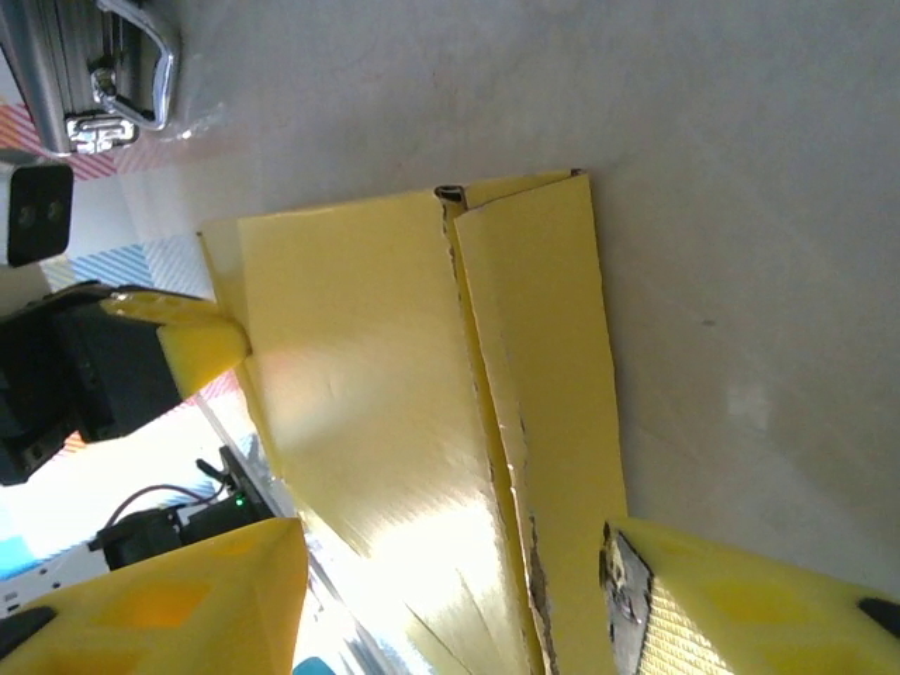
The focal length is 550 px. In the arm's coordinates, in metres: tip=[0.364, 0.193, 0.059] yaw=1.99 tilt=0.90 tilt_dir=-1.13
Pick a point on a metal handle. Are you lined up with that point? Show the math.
Metal handle: pixel (172, 65)
Where the gripper would land if lowered vertically: (583, 463)
Gap right in the picture ≈ -0.282 m
Gap up in the picture ≈ 0.073 m
Picture right, in the arm's axes = (cos(yaw), sin(yaw)) = (cos(1.99), sin(1.99)) = (-0.407, 0.913)
Picture up, in the arm's axes = (-sin(yaw), cos(yaw)) = (-0.913, -0.407)
Move = gap right * picture right + gap up * picture up = -0.282 * (-0.407, 0.913) + 0.073 * (-0.913, -0.407) = (0.048, -0.287) m
New position = tip + move = (0.364, 0.193) + (0.048, -0.287) = (0.412, -0.094) m
Distance to move = sqrt(0.048^2 + (-0.287)^2) = 0.291 m
Lined up (within 0.02 m)? 0.291 >= 0.02, so no
